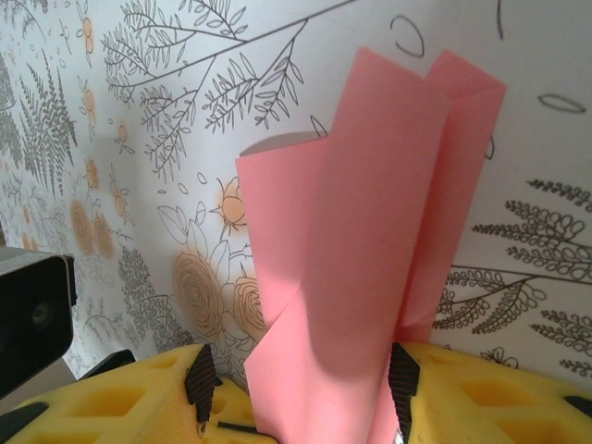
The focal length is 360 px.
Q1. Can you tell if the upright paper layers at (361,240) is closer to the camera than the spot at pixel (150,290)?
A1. Yes.

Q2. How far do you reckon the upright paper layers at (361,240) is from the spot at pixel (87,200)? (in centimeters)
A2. 21.4 centimeters.

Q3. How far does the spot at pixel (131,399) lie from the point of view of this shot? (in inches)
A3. 2.8 inches.

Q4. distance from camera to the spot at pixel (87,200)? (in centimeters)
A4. 23.4 centimeters.

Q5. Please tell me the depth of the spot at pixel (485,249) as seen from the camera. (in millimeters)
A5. 75 millimeters.

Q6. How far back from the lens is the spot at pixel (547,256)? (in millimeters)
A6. 67 millimeters.

